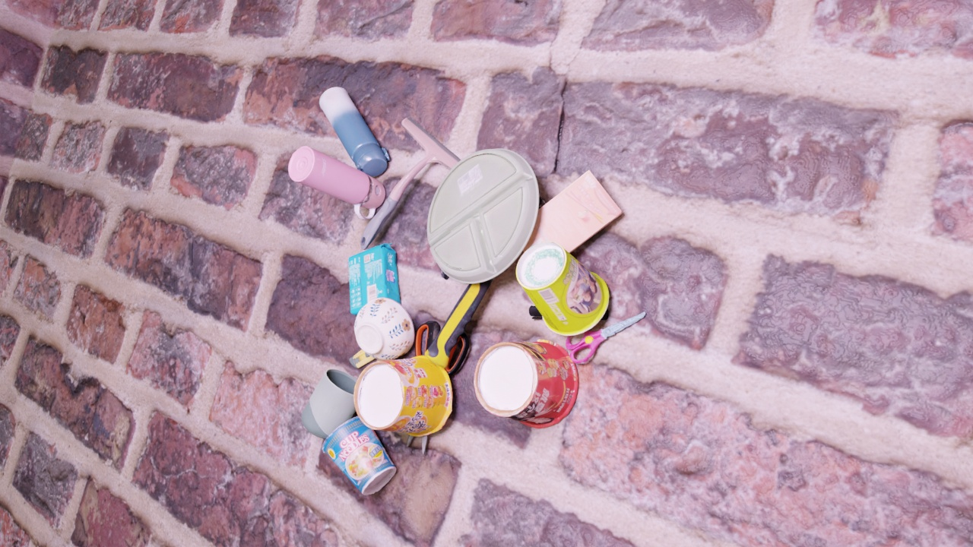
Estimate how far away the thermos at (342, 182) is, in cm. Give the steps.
Edge pixels: (291, 156), (380, 205)
Actual size across the line of sight ~ 19.0 cm
Size in pixels = sqrt((380 - 291)**2 + (205 - 156)**2) = 102 px
Focal length ~ 700 px
Distance from the camera = focal length * actual size / size in pixels = 700 * 19.0 / 102 = 130.4 cm
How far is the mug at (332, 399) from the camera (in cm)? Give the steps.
Edge pixels: (350, 374), (315, 435)
Actual size across the line of sight ~ 12.8 cm
Size in pixels = sqrt((350 - 315)**2 + (435 - 374)**2) = 70 px
Distance from the camera = focal length * actual size / size in pixels = 700 * 12.8 / 70 = 128.0 cm
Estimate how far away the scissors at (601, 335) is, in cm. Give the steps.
Edge pixels: (565, 344), (644, 317)
Actual size across the line of sight ~ 12.5 cm
Size in pixels = sqrt((644 - 565)**2 + (344 - 317)**2) = 83 px
Distance from the camera = focal length * actual size / size in pixels = 700 * 12.5 / 83 = 105.4 cm
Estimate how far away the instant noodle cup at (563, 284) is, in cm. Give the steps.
Edge pixels: (519, 258), (600, 321)
Actual size across the line of sight ~ 15.0 cm
Size in pixels = sqrt((600 - 519)**2 + (321 - 258)**2) = 103 px
Distance from the camera = focal length * actual size / size in pixels = 700 * 15.0 / 103 = 101.9 cm
